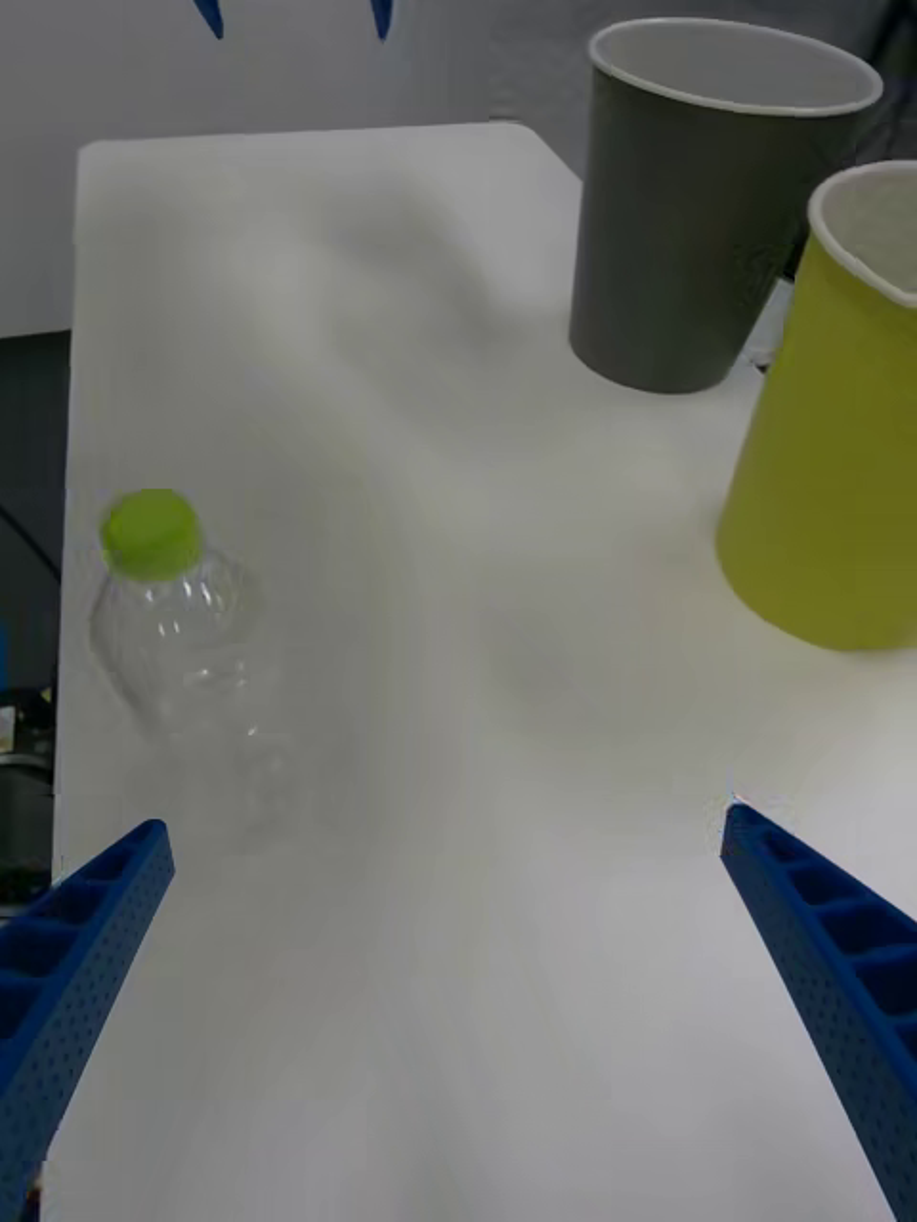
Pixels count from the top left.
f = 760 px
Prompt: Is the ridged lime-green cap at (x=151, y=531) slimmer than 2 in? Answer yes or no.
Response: Yes

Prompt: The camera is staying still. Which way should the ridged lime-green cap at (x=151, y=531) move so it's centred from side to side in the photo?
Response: Right

